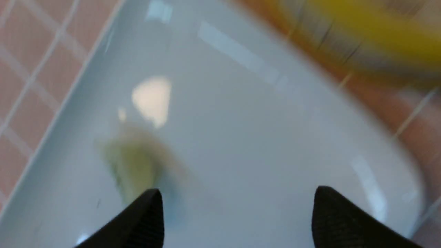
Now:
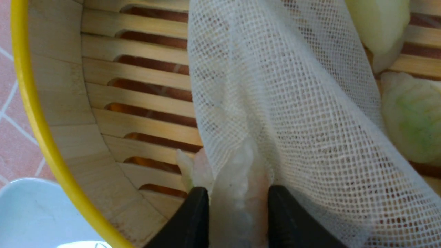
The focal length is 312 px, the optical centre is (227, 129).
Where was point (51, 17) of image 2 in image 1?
out of view
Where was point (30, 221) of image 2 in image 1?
[130, 63]
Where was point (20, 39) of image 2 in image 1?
out of view
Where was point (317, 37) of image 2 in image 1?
out of view
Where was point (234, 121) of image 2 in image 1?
out of view
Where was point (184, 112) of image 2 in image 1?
out of view
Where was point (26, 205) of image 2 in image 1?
[132, 42]
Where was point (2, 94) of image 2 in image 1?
out of view
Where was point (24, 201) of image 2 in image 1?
[132, 36]
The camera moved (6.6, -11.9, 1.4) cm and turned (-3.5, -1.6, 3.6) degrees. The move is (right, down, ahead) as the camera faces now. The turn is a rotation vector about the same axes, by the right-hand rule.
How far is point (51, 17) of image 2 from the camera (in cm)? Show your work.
Same point in image 1: out of view, so can't triangulate
Depth by eye ≈ 15.3 cm
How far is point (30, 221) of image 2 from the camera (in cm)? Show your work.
Same point in image 1: (130, 63)
Lens distortion: small
With the camera's turn undone = (130, 63) rotated by (3.5, 1.6, -3.6) degrees = (134, 49)
Shift in y = 49 - 221 = -172 px
Pixels from centre = 49 - 129 = -80 px
Depth = (focal length × move down - pixels from centre × move ahead) / shift = (312 × (-11.9) - (-80) × 1.4) / (-172) = (-3712.8 - (-112)) / (-172) = -3600.8 / (-172) = 20.9 cm
